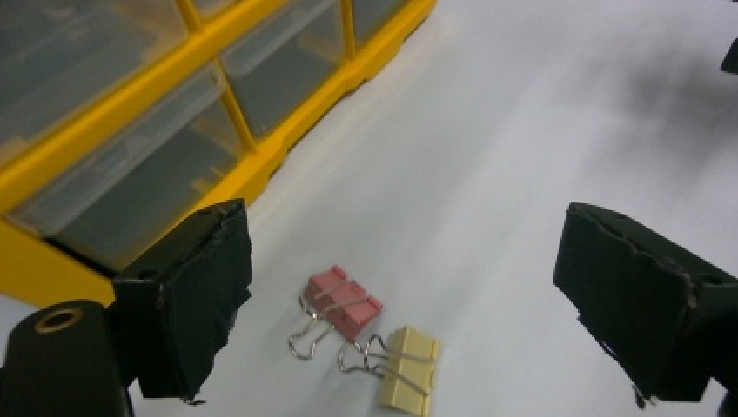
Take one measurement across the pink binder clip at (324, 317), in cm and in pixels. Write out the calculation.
True size: about 3.9 cm
Opposite edges: (303, 296), (348, 340)
Size in the image = sqrt((348 - 303)^2 + (340 - 296)^2) = 63 px
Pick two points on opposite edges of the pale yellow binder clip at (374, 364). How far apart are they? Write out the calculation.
True size: about 5.6 cm
Opposite edges: (337, 358), (434, 375)
Size in the image = sqrt((434 - 337)^2 + (375 - 358)^2) = 98 px
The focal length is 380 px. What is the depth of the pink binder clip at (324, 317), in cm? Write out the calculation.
Distance = focal length * true size / size in the image = 380 * 3.9 / 63 = 23.5 cm
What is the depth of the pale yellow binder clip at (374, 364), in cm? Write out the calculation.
Distance = focal length * true size / size in the image = 380 * 5.6 / 98 = 21.7 cm
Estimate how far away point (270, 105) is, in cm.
26.6
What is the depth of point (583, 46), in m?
0.360
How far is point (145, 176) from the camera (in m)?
0.209
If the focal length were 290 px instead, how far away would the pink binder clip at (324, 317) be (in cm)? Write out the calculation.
Distance = focal length * true size / size in the image = 290 * 3.9 / 63 = 18.0 cm
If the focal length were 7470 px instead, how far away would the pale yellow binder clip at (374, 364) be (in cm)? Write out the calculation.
Distance = focal length * true size / size in the image = 7470 * 5.6 / 98 = 426.9 cm
